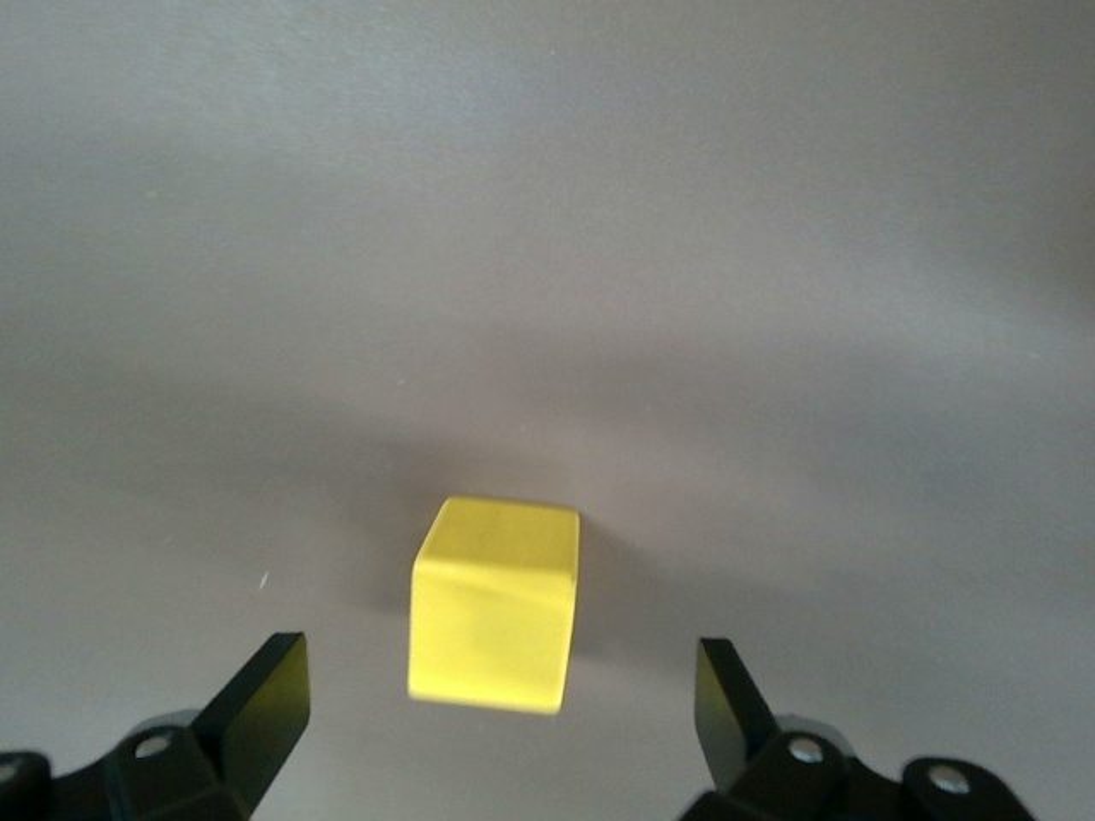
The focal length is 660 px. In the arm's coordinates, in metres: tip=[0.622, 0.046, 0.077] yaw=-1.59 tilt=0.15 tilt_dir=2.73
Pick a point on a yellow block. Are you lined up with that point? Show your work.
Yellow block: pixel (497, 565)
Where the gripper would land: (522, 578)
Gap right in the image ≈ -0.007 m
Gap up in the image ≈ 0.003 m
Image right, in the arm's axes = (cos(yaw), sin(yaw)) = (cos(-1.59), sin(-1.59)) = (-0.019, -1.000)
Image up, in the arm's axes = (-sin(yaw), cos(yaw)) = (1.000, -0.019)
Move = gap right × image right + gap up × image up = -0.007 × (-0.019, -1.000) + 0.003 × (1.000, -0.019) = (0.003, 0.007) m
Goal = tip + move = (0.622, 0.046) + (0.003, 0.007) = (0.625, 0.053) m
Distance to move = √(0.003² + 0.007²) = 0.008 m
Lined up (within 0.02 m)? 0.008 < 0.02, so yes
